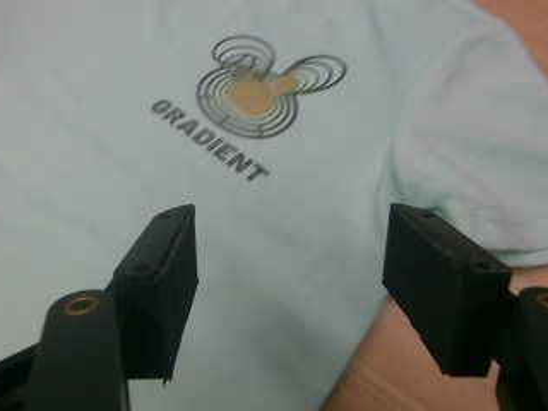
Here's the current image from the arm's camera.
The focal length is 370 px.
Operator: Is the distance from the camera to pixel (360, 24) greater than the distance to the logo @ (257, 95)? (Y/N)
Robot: Y
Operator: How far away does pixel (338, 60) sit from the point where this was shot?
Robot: About 19.9 cm.
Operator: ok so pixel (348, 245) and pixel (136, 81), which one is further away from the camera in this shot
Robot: Pixel (136, 81).
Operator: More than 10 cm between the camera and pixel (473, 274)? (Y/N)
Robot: N
